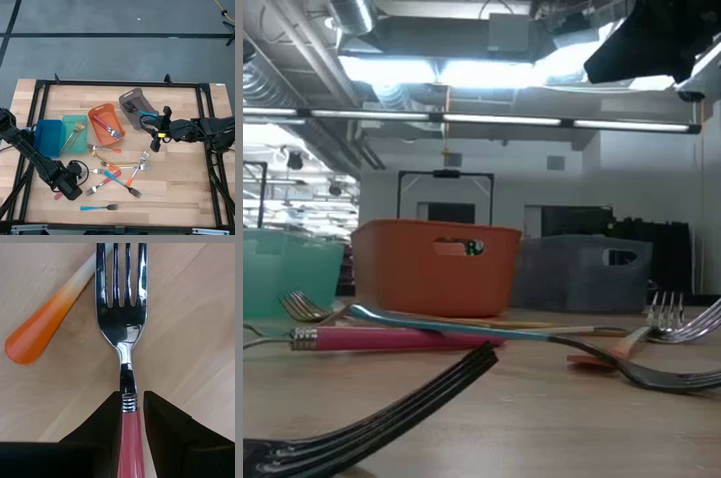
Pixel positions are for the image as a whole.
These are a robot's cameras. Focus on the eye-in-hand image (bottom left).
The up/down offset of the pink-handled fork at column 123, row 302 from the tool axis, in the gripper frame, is 4.8 centimeters up.
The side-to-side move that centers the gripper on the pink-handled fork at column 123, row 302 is 0.4 centimeters left.
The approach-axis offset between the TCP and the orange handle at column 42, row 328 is 1.2 centimeters.
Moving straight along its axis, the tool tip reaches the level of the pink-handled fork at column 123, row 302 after 1.5 centimeters.
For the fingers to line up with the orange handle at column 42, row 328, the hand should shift 4.6 centimeters left.
